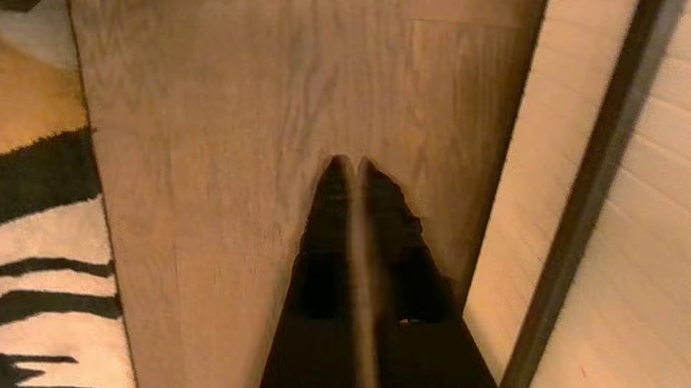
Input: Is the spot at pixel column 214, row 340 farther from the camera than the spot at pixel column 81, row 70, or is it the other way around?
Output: spot at pixel column 214, row 340
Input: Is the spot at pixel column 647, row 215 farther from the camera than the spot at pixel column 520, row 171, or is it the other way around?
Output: spot at pixel column 520, row 171
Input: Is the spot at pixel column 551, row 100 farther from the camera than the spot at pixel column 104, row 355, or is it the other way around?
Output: spot at pixel column 104, row 355
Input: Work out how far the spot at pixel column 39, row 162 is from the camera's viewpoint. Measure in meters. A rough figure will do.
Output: 0.52
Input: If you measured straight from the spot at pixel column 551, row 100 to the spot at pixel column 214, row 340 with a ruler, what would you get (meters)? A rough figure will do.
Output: 0.54
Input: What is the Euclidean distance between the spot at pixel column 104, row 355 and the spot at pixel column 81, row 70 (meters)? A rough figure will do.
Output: 0.42
